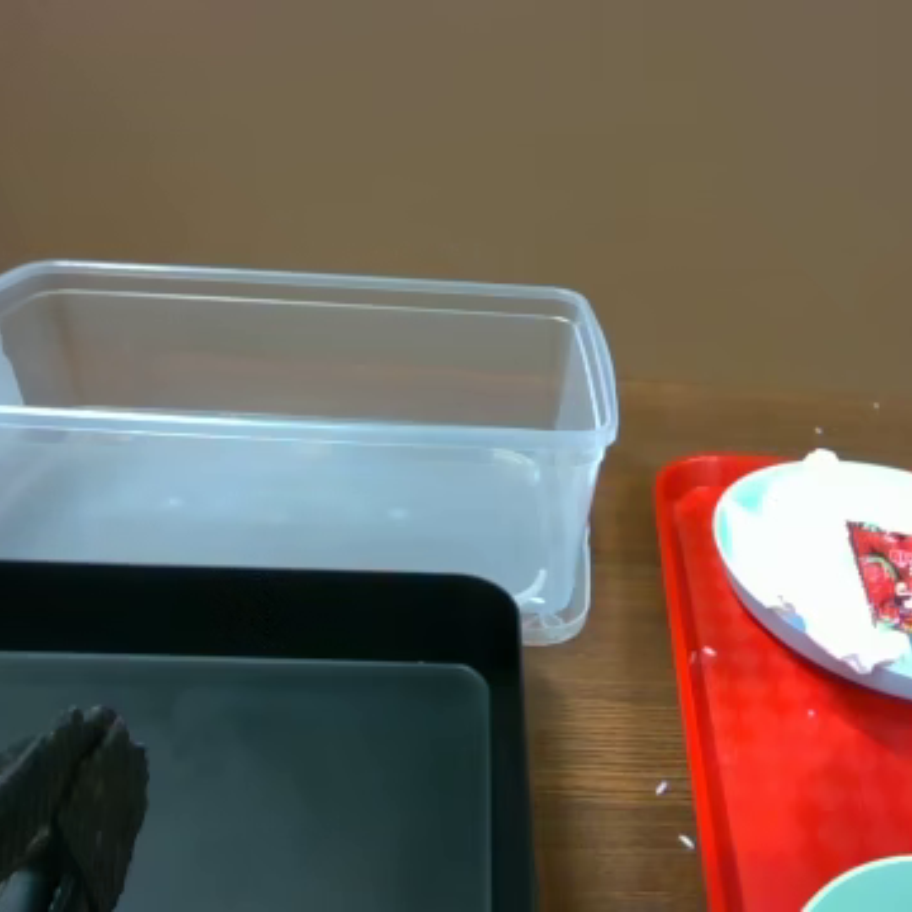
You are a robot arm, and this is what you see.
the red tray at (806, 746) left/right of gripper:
Right.
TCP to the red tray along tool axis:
167 mm.
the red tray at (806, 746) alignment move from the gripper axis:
106 mm to the right, then 169 mm down.
